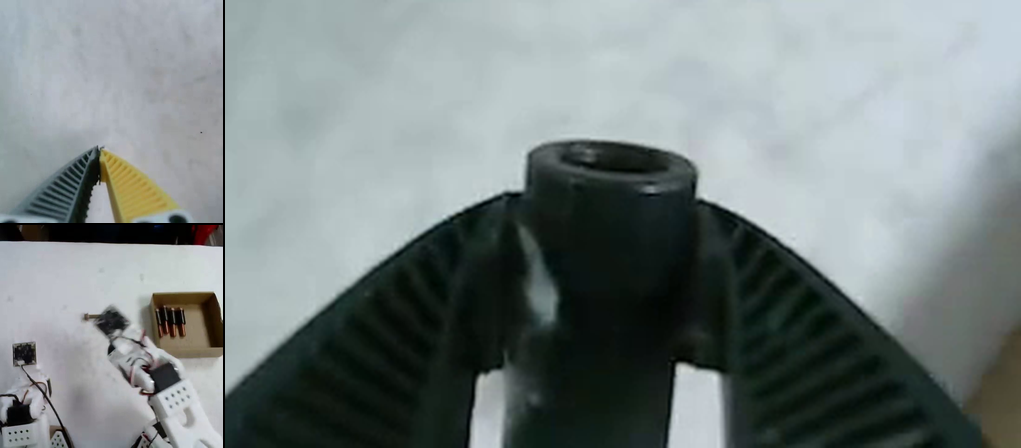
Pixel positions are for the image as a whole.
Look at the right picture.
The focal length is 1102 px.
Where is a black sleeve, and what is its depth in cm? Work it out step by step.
Pixel: (598, 309)
Edges: (522, 318), (688, 327)
Apparent span = sqrt((688 - 522)^2 + (327 - 318)^2) = 166 px
Physical span: about 1.9 cm
Depth = focal length * physical span / apparent span = 1102 * 1.9 / 166 = 12.6 cm
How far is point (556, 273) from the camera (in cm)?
12.2
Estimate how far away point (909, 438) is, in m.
0.091
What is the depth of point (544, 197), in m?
0.124
